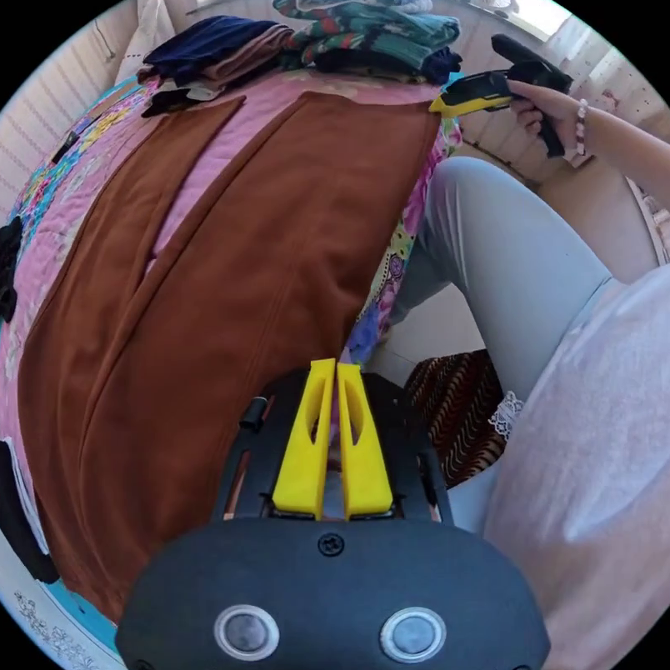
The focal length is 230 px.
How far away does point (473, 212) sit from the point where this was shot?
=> About 9.3 inches.
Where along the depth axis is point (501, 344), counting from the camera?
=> About 8.3 inches.
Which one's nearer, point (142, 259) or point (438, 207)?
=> Point (142, 259).
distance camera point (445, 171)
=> About 10.5 inches.
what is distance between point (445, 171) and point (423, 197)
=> About 2.0 inches.
